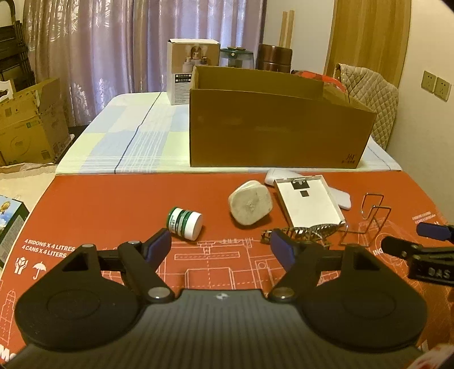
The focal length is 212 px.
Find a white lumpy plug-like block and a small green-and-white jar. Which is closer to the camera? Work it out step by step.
White lumpy plug-like block: at (250, 204), depth: about 24.2 cm
Small green-and-white jar: at (184, 222), depth: about 21.6 cm
Comparison: 21.6 < 24.2
Answer: small green-and-white jar
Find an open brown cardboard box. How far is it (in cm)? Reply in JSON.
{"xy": [278, 125], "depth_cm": 30.1}
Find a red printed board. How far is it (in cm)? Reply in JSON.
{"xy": [113, 204], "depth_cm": 26.2}
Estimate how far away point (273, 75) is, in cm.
44.3
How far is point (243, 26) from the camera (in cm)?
118.0
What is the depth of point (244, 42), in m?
1.262
